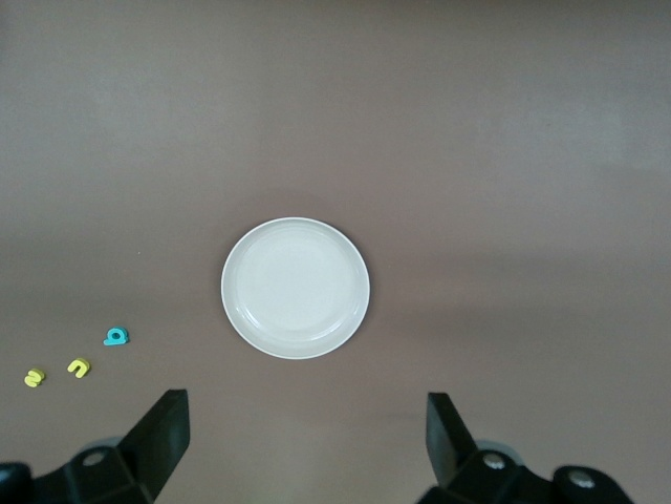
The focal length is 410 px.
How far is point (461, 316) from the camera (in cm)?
57.7
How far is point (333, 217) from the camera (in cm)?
54.9
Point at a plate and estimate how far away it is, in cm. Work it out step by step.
Pixel: (295, 277)
Endpoints: (221, 288), (369, 288)
Apparent span = 369 - 221 = 148 px
Real span ≈ 19.9 cm
Distance from the camera = focal length · real span / apparent span = 410 · 19.9 / 148 = 55.1 cm
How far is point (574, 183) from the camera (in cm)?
54.1
